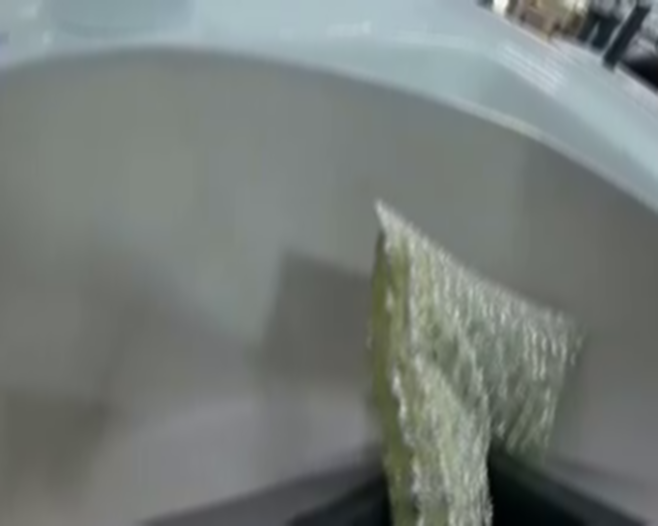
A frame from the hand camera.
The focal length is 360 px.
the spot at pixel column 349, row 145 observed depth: 0.117 m.
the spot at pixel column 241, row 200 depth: 0.118 m.
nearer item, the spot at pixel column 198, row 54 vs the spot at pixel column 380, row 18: The spot at pixel column 198, row 54.
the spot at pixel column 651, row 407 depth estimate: 0.081 m.
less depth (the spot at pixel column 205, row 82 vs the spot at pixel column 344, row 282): The spot at pixel column 205, row 82.
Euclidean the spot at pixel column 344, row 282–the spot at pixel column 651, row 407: 0.116 m.
